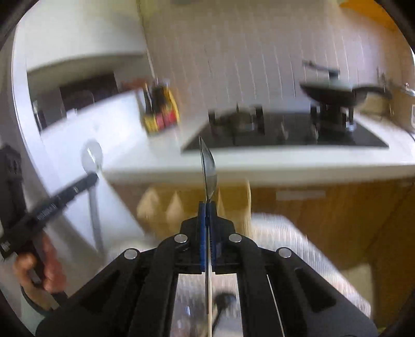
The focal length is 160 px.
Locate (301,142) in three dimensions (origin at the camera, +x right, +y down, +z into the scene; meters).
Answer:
(0.265, -0.074, 0.386)

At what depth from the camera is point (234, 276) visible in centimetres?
24.5

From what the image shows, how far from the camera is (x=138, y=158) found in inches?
21.55

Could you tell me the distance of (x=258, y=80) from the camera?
72.6 cm

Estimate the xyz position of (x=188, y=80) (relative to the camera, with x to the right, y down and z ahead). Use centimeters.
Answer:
(-11.1, -52.3, 83.4)

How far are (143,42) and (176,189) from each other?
3.261 ft

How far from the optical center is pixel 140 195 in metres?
0.560

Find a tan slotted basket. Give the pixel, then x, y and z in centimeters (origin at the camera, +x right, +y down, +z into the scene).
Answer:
(181,205), at (-4.6, 6.8, 29.2)

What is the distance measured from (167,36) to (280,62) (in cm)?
66.5

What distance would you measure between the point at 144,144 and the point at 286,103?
2.510 feet

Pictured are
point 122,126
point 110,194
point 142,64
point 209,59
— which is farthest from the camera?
point 142,64

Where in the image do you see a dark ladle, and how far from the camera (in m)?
(224, 301), 0.201 m

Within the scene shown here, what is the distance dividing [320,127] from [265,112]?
1.061ft

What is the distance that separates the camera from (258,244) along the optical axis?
11.40 inches

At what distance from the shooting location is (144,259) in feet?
0.216

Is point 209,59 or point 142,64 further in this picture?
point 142,64

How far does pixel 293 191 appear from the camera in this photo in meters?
0.360

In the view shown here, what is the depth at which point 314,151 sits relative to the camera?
1.109 feet

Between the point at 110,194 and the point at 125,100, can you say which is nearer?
the point at 110,194

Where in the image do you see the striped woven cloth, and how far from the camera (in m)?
[298, 241], 0.261 m
